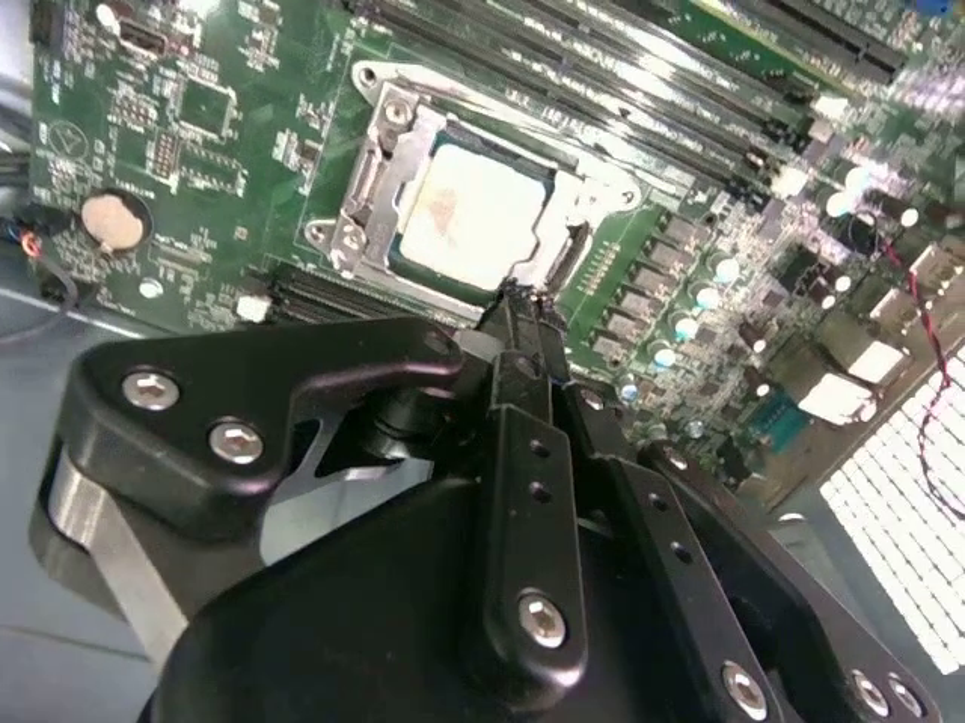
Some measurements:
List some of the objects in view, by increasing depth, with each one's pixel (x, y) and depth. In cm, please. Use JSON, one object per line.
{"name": "black RAM slot", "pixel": [860, 53], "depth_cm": 17.5}
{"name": "black RAM slot", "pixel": [469, 53], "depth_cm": 18.0}
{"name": "green computer motherboard", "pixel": [707, 193], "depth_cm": 20.6}
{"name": "black RAM slot", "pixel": [290, 311], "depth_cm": 22.4}

